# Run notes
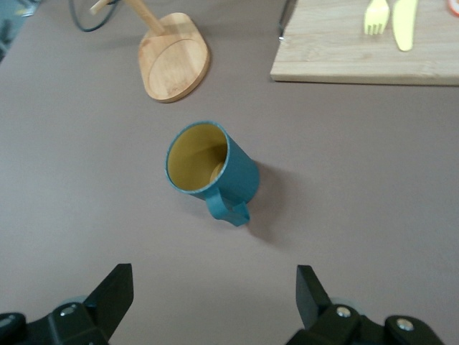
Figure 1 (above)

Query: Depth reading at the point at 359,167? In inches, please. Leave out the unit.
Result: 12.2
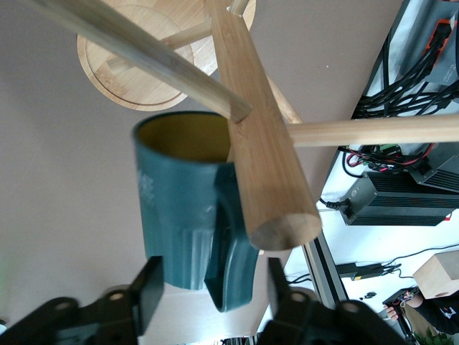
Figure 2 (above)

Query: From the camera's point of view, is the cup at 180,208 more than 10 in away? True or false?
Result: false
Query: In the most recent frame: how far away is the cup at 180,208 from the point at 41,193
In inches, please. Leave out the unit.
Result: 18.2
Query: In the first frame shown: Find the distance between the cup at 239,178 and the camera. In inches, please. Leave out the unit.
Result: 12.2
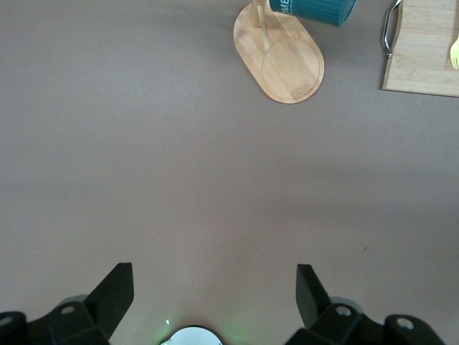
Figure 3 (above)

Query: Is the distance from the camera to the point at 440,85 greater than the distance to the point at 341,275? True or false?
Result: false
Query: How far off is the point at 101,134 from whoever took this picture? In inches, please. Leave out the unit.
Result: 24.2
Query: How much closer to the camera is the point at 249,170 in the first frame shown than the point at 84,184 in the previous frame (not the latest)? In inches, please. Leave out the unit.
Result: 5.9
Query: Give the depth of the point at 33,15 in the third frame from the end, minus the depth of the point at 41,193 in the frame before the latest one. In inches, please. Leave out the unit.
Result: 17.9
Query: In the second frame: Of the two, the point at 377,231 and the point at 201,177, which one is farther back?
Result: point at 377,231
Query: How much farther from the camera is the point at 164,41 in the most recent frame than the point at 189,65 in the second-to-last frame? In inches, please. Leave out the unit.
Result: 19.2
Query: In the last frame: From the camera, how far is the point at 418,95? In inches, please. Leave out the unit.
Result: 22.8
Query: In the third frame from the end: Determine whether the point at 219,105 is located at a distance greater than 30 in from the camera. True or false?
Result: false
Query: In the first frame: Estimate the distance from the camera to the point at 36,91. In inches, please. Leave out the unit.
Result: 29.1
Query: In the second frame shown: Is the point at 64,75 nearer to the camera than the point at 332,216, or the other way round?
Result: point at 64,75
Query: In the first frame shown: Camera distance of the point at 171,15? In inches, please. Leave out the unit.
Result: 21.7
